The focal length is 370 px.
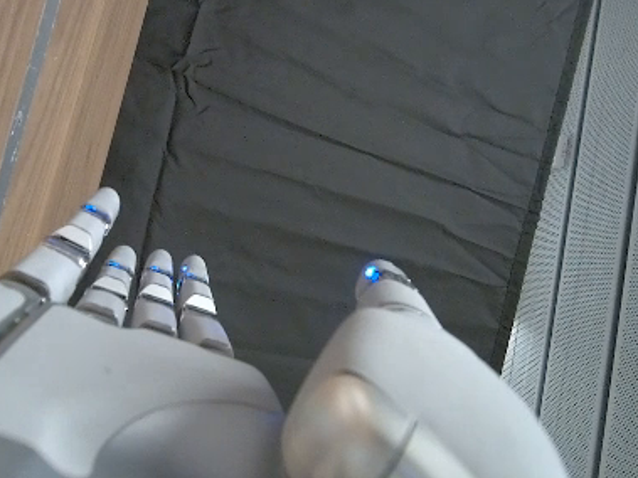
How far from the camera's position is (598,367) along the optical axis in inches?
57.73

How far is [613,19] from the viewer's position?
5.721ft

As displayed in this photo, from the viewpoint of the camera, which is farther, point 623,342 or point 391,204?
point 623,342

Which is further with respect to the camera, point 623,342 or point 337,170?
point 623,342

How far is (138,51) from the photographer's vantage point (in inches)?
21.63

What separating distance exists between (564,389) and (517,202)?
0.940 meters

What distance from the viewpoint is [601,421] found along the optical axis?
1.417 meters

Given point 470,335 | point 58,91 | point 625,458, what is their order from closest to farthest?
point 58,91, point 470,335, point 625,458

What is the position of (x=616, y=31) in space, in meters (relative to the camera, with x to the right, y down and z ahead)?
(1.081, -0.728, 1.732)

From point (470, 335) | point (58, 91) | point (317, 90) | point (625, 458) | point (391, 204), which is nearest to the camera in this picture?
point (58, 91)

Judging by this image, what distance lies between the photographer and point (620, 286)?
1482 mm

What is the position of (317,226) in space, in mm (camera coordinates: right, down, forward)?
(-8, -22, 710)

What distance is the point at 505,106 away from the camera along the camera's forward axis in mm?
882

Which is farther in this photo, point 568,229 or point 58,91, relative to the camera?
point 568,229

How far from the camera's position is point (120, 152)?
0.533 meters

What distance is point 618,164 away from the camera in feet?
5.223

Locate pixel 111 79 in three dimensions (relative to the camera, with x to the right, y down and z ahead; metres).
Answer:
(-0.238, -0.172, 0.389)

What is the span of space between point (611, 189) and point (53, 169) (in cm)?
178.0

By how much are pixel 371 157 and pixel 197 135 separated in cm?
33.7

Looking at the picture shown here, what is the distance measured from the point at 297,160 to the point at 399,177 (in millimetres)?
215

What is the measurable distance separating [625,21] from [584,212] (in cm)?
68.9

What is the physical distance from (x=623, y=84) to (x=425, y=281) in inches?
52.67

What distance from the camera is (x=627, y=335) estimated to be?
1426 mm
